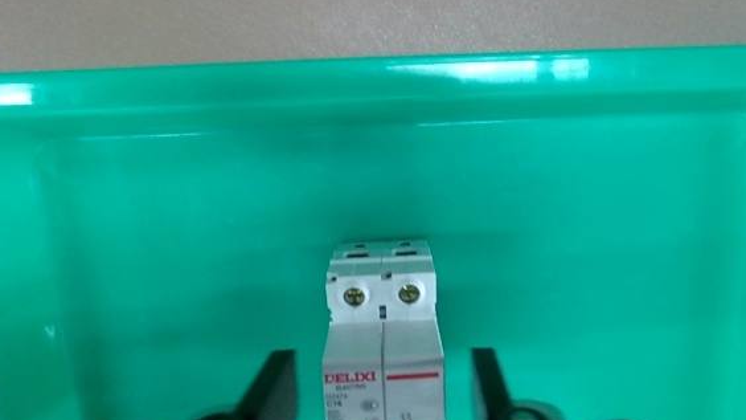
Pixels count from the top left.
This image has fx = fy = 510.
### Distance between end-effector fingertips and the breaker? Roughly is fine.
14 mm

